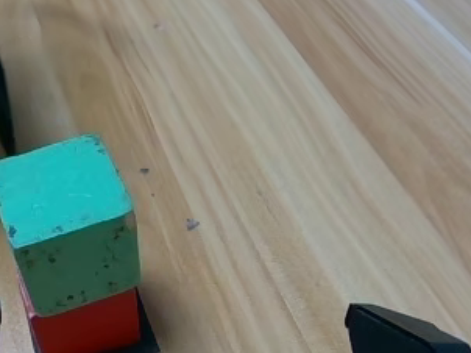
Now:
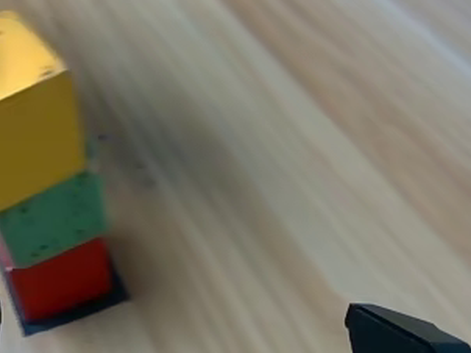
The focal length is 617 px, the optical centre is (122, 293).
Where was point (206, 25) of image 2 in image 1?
[265, 60]
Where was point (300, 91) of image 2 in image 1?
[359, 141]
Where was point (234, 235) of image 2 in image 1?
[275, 294]
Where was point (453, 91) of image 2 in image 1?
out of view
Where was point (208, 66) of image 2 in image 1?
[263, 104]
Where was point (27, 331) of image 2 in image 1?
out of view
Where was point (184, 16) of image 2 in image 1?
[243, 48]
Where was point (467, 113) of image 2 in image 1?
out of view
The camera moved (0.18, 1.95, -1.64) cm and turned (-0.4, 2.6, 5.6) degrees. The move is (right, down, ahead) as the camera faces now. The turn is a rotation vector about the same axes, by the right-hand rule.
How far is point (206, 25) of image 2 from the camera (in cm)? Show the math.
Same point in image 1: (265, 60)
Lens distortion: small
Without the rotation = (265, 60) rotated by (0.4, -2.6, -5.6) degrees = (213, 46)
Shift in y = 46 - 25 = 21 px
Pixels from centre = 46 - 293 = -247 px
Depth = (focal length * move down - pixels from centre * move ahead) / shift = (617 * 1.95 - (-247) * (-1.64)) / 21 = (1203.15 - 405.08) / 21 = 798.07 / 21 = 38.0 cm
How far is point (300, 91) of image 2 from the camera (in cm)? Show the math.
Same point in image 1: (359, 141)
Lens distortion: small
Without the rotation = (359, 141) rotated by (0.4, -2.6, -5.6) degrees = (312, 118)
Shift in y = 118 - 91 = 27 px
Pixels from centre = 118 - 293 = -175 px
Depth = (focal length * move down - pixels from centre * move ahead) / shift = (617 * 1.95 - (-175) * (-1.64)) / 27 = (1203.15 - 287) / 27 = 916.15 / 27 = 33.9 cm
